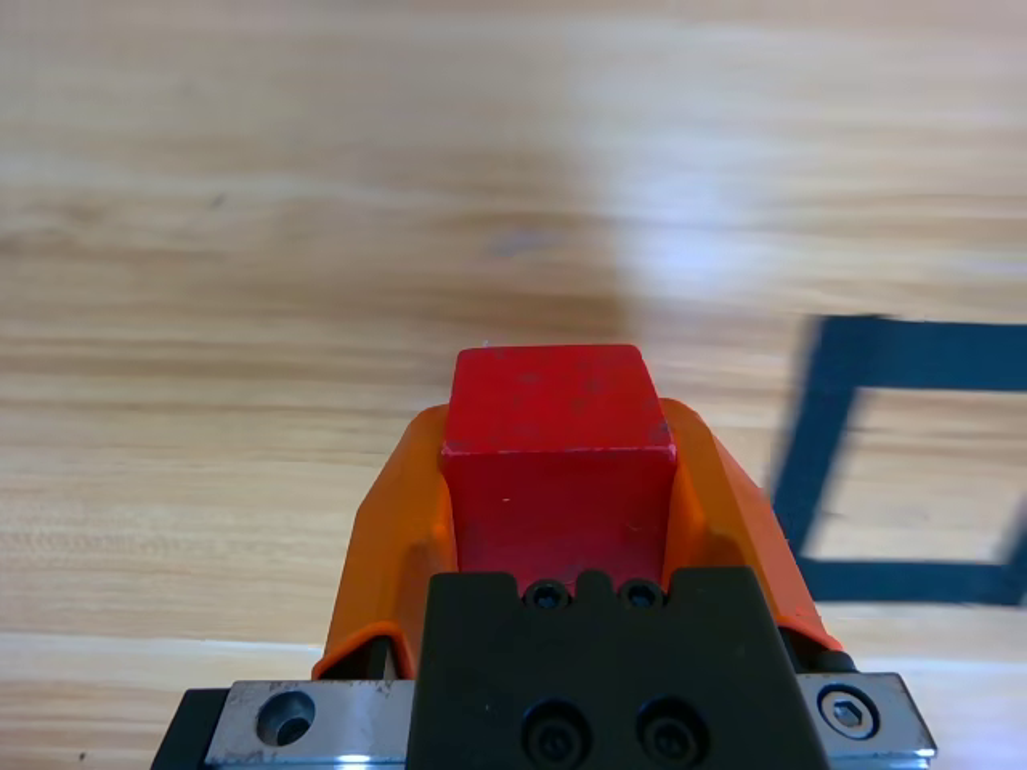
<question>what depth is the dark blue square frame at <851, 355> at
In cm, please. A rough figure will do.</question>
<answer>17 cm</answer>
